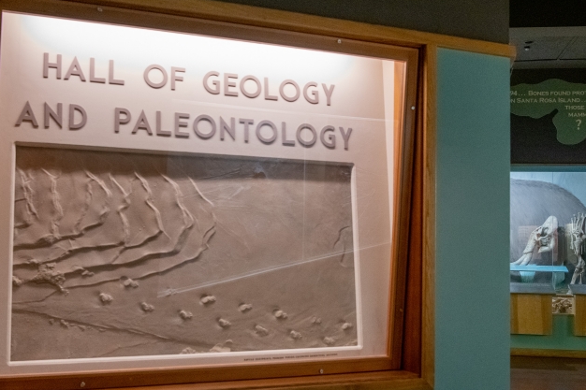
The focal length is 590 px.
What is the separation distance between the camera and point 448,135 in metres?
2.14

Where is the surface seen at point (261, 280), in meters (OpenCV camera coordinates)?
(-0.11, 0.29, 1.99)

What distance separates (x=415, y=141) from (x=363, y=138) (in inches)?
7.3

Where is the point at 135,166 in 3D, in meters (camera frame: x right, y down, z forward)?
(-0.49, -0.09, 1.84)

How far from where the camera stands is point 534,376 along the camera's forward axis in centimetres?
605

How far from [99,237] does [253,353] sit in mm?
630

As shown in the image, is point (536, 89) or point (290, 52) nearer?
point (290, 52)

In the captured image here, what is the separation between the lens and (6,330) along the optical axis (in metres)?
1.70

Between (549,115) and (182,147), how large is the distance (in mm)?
7283

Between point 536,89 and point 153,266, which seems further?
point 536,89

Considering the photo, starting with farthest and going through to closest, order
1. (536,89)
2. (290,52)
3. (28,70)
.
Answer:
(536,89)
(290,52)
(28,70)

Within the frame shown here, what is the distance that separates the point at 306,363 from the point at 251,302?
0.94 feet

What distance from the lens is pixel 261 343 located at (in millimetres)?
1983

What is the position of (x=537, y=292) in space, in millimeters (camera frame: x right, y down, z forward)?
(2868, 1141, 6970)

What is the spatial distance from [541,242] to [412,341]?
24.8ft

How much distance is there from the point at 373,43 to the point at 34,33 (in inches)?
43.5

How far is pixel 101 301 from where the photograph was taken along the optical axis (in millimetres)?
1799

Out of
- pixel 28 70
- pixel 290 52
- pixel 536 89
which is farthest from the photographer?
pixel 536 89

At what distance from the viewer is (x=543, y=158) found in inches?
316

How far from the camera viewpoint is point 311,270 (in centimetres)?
205

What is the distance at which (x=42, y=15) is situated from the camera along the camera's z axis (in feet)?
5.62

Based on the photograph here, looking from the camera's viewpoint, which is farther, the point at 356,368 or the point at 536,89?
the point at 536,89

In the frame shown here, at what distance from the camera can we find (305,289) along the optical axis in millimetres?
2039
